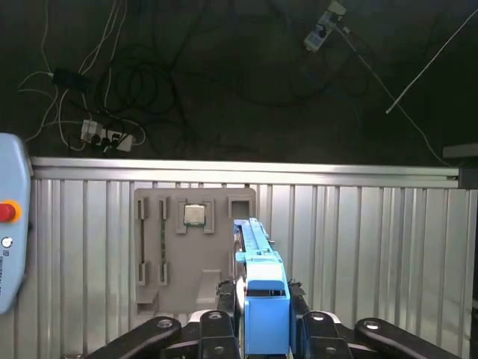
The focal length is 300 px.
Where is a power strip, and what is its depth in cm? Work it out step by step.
Location: (104, 136)
Edge pixels: (81, 129), (131, 148)
Size in pixels = √((131 − 81)² + (148 − 129)²) = 53 px
Actual size ≈ 22.4 cm
Depth = focal length × actual size / size in pixels = 300 × 22.4 / 53 = 126.8 cm
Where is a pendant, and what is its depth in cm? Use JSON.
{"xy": [11, 232], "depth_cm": 46.5}
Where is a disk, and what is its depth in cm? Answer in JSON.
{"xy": [257, 299], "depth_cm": 13.5}
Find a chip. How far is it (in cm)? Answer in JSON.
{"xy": [196, 215], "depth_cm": 48.8}
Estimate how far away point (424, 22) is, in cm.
131.5
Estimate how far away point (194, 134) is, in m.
1.310
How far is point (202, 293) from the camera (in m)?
0.395
